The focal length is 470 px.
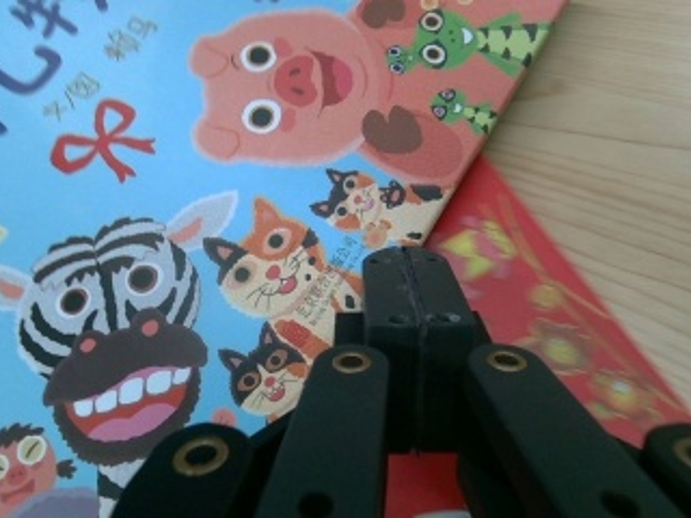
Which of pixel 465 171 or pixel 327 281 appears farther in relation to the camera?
pixel 465 171

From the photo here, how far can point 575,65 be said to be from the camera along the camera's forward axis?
14.5cm

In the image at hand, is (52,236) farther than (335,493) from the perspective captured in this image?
Yes

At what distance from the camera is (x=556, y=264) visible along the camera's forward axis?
0.108 meters

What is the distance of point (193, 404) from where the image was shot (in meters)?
0.086

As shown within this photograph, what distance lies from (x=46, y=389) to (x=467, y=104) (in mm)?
122

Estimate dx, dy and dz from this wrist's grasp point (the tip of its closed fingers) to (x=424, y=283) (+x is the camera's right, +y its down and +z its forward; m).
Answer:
(0.001, -0.002, -0.029)

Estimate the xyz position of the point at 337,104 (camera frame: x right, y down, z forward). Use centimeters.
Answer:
(-0.2, -3.6, 11.1)

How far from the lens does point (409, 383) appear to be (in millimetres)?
74

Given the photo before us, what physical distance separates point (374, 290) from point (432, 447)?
0.028m

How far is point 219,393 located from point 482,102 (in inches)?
3.91

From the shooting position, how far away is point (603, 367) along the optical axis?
9.6 cm

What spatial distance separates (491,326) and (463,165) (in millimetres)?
40

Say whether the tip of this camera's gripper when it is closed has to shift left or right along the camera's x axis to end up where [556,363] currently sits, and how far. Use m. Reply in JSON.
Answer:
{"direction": "right", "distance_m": 0.032}

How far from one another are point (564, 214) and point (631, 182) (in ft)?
0.065

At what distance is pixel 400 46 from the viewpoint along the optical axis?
122 millimetres

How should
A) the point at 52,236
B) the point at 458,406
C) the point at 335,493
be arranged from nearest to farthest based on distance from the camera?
the point at 335,493
the point at 458,406
the point at 52,236

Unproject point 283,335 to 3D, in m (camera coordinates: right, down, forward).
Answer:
(-0.012, 0.015, 0.090)

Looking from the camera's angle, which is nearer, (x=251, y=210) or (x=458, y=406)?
(x=458, y=406)

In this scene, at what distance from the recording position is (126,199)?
0.320 ft

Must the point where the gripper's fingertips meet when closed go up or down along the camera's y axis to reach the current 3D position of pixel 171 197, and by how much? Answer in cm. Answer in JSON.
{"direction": "up", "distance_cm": 1.9}

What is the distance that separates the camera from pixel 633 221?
0.388 ft

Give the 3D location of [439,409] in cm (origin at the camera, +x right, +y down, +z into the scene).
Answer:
(1.5, 2.4, 7.4)

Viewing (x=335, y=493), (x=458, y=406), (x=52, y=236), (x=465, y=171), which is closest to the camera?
(x=335, y=493)

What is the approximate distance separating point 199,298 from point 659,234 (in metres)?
0.111

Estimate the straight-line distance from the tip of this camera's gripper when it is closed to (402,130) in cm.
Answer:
3.9

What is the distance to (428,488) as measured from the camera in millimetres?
95
